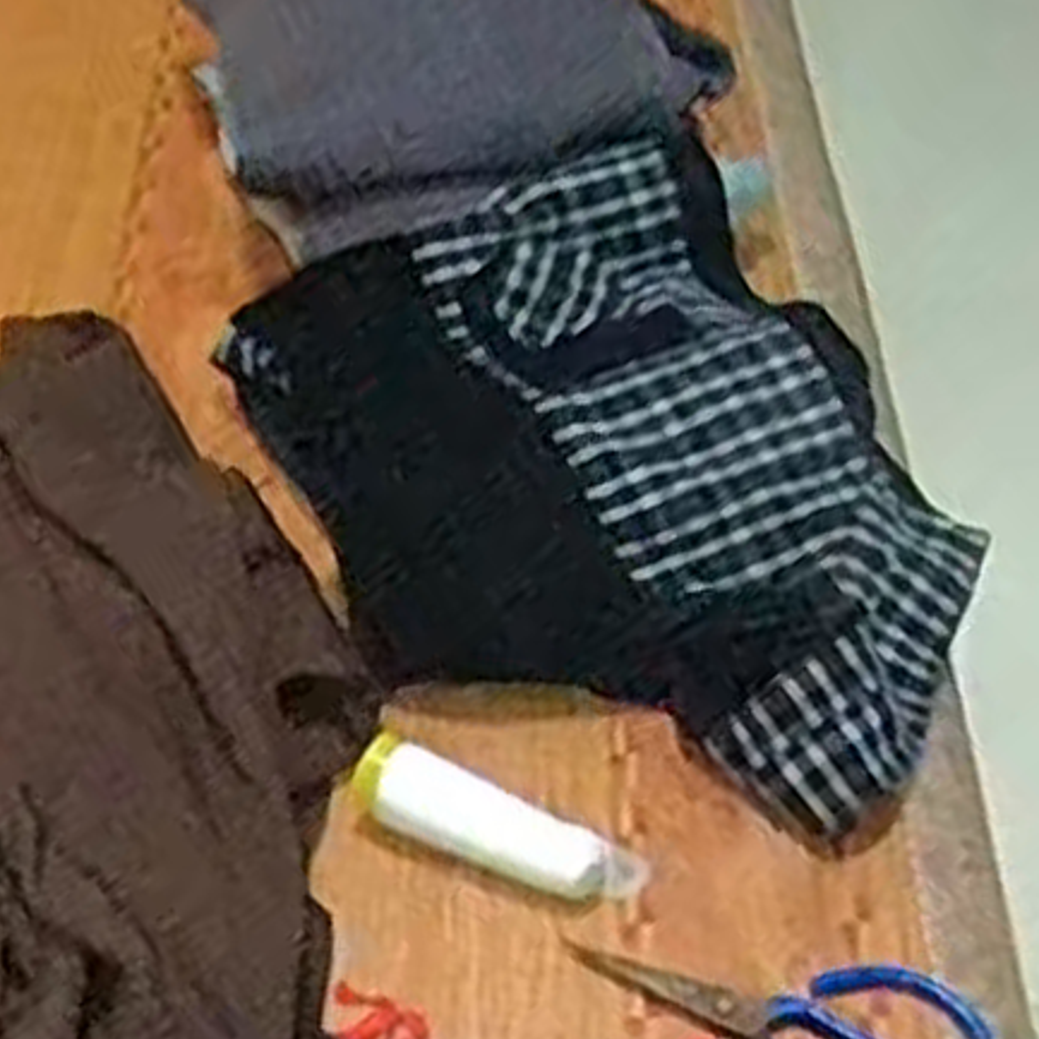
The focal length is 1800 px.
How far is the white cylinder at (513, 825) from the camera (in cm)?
83.5
